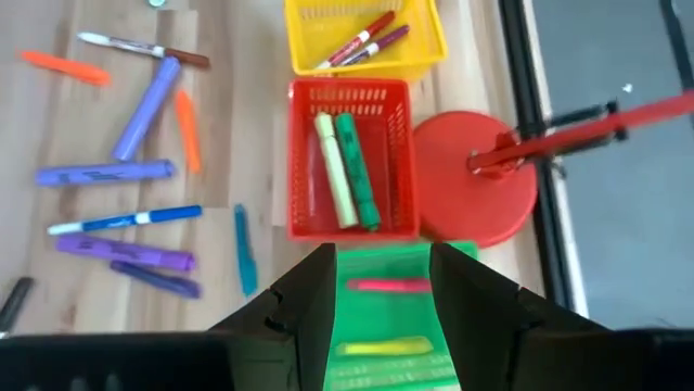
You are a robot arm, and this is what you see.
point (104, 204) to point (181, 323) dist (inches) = 5.5
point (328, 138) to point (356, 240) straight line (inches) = 4.5
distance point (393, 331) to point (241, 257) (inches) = 6.4
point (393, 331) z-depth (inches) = 13.2
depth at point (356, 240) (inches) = 11.8
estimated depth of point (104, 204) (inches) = 13.4
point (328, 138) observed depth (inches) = 14.0
